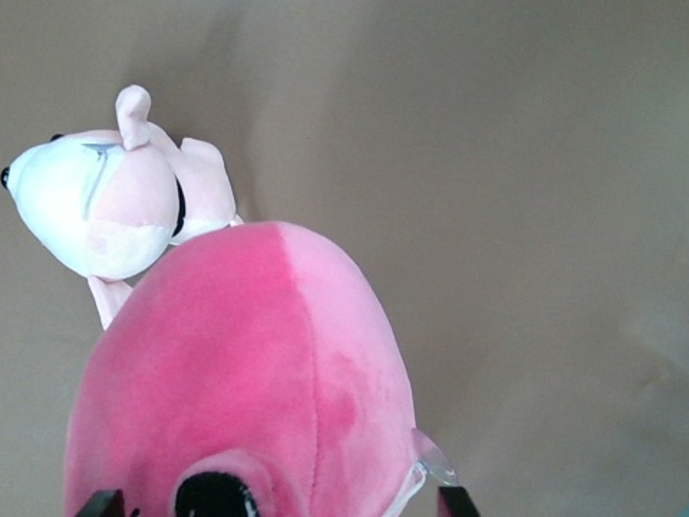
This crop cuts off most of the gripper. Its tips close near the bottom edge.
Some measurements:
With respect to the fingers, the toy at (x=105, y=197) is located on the left.
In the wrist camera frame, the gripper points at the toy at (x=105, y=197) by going up.
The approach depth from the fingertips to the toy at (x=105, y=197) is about 20.6 cm.
